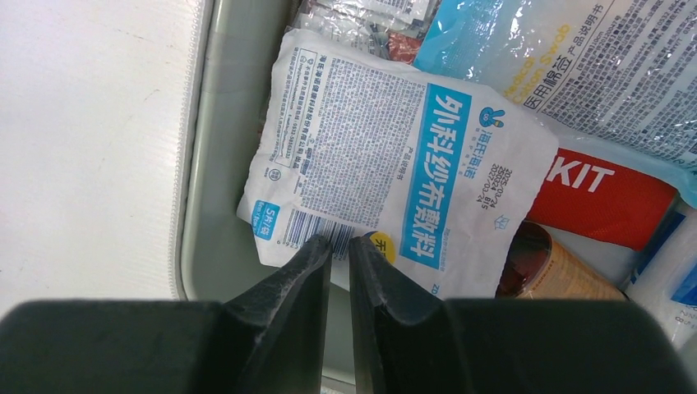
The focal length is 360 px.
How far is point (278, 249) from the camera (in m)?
0.15
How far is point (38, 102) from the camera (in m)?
0.21
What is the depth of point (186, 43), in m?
0.19
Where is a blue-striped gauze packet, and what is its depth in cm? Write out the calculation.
Location: (394, 164)
Edge pixels: (261, 137), (520, 224)
Span in pixels = sqrt((520 - 261)^2 + (224 - 137)^2) = 273 px
Real span ≈ 10.9 cm
Depth = focal length * real span / span in pixels = 360 * 10.9 / 273 = 14.4 cm
